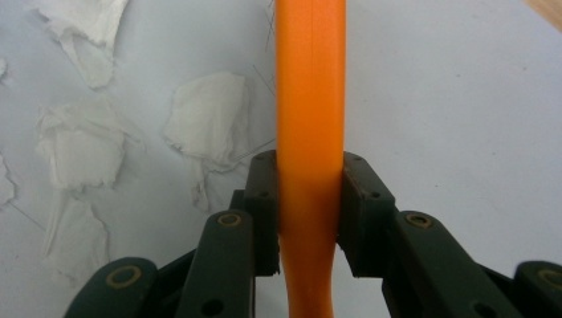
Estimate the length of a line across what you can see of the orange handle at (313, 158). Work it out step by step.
Real size ≈ 2.0 cm
Opposite edges: (277, 158), (342, 158)
Size in pixels = 342 - 277 = 65 px
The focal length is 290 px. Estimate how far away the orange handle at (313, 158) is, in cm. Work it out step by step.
Depth = focal length · real size / size in pixels = 290 · 2.0 / 65 = 8.9 cm
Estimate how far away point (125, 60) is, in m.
0.162
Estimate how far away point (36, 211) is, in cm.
15.2
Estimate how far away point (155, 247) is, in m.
0.158
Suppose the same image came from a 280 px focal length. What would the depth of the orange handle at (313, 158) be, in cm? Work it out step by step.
Depth = focal length · real size / size in pixels = 280 · 2.0 / 65 = 8.6 cm
